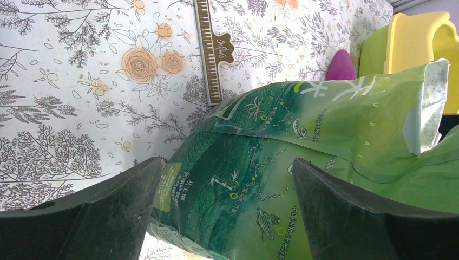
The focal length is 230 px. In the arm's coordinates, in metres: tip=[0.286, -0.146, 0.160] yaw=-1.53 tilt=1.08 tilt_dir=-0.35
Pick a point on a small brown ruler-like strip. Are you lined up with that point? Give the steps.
Small brown ruler-like strip: pixel (217, 48)
Going straight down, the gripper lands at: (177, 158)
Error right in the picture ≈ 0.077 m
Error up in the picture ≈ 0.145 m
Picture right, in the arm's axes = (cos(yaw), sin(yaw)) = (cos(-1.53), sin(-1.53)) = (0.041, -0.999)
Picture up, in the arm's axes = (-sin(yaw), cos(yaw)) = (0.999, 0.041)
Move = error right × picture right + error up × picture up = 0.077 × (0.041, -0.999) + 0.145 × (0.999, 0.041) = (0.148, -0.071) m
New position = tip + move = (0.286, -0.146) + (0.148, -0.071) = (0.434, -0.217) m
Distance to move = √(0.148² + (-0.071)²) = 0.164 m
Lined up (within 0.02 m)? 0.164 ≥ 0.02, so no
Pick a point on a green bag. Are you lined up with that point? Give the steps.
Green bag: pixel (358, 124)
Going straight down, the gripper lands at: (177, 158)
Error right in the picture ≈ 0.070 m
Error up in the picture ≈ 0.024 m
Picture right, in the arm's axes = (cos(yaw), sin(yaw)) = (cos(-1.53), sin(-1.53)) = (0.041, -0.999)
Picture up, in the arm's axes = (-sin(yaw), cos(yaw)) = (0.999, 0.041)
Move = error right × picture right + error up × picture up = 0.070 × (0.041, -0.999) + 0.024 × (0.999, 0.041) = (0.027, -0.069) m
New position = tip + move = (0.286, -0.146) + (0.027, -0.069) = (0.313, -0.215) m
Distance to move = √(0.027² + (-0.069)²) = 0.074 m
Lined up (within 0.02 m)? 0.074 ≥ 0.02, so no
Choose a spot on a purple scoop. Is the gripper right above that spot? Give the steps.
Purple scoop: pixel (341, 71)
Going straight down, the gripper lands at: (177, 158)
Error right in the picture ≈ 0.383 m
Error up in the picture ≈ 0.174 m
Picture right, in the arm's axes = (cos(yaw), sin(yaw)) = (cos(-1.53), sin(-1.53)) = (0.041, -0.999)
Picture up, in the arm's axes = (-sin(yaw), cos(yaw)) = (0.999, 0.041)
Move = error right × picture right + error up × picture up = 0.383 × (0.041, -0.999) + 0.174 × (0.999, 0.041) = (0.190, -0.375) m
New position = tip + move = (0.286, -0.146) + (0.190, -0.375) = (0.476, -0.521) m
Distance to move = √(0.190² + (-0.375)²) = 0.420 m
Lined up (within 0.02 m)? 0.420 ≥ 0.02, so no
